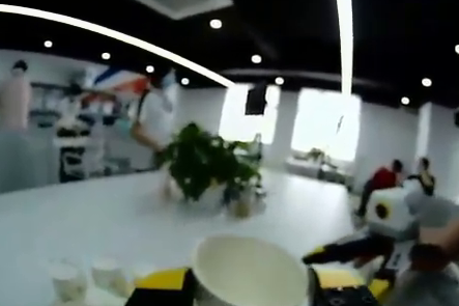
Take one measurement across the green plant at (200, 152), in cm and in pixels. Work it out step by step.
True size ≈ 31.9 cm
Opposite edges: (181, 129), (234, 193)
Size in pixels = sqrt((234 - 181)^2 + (193 - 129)^2) = 83 px
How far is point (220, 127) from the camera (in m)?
5.69
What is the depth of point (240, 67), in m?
4.89
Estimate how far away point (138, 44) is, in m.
3.08
